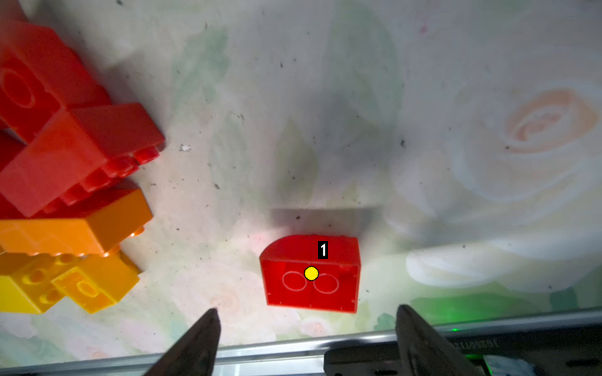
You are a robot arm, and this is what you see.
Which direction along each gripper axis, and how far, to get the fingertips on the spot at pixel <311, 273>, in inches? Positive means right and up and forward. [+0.2, +0.3, +0.6]
